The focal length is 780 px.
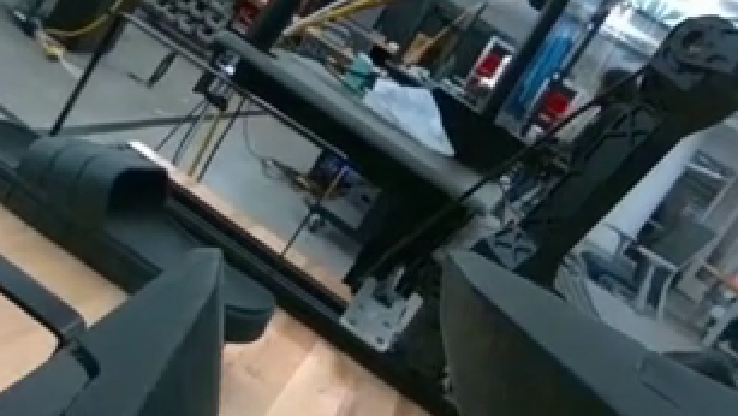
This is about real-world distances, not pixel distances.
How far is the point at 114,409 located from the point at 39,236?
0.481 meters

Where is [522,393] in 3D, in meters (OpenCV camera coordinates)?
(0.015, 0.019, 0.083)

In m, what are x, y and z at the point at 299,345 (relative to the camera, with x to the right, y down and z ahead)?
(-0.066, 0.124, 0.720)

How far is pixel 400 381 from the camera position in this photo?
75.9 cm

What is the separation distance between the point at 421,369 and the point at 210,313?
0.684 m

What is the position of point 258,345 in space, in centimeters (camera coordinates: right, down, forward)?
(-9.6, 11.6, 66.8)

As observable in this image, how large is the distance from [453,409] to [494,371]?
2.258 feet

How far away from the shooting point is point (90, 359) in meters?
0.070

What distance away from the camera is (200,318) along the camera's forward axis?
0.083 metres

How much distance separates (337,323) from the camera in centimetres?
75.6

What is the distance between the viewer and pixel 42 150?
0.521 meters

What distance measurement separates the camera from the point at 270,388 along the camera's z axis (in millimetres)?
619

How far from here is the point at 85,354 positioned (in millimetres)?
72

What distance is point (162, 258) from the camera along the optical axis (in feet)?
1.761

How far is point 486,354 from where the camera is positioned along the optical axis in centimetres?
9.2
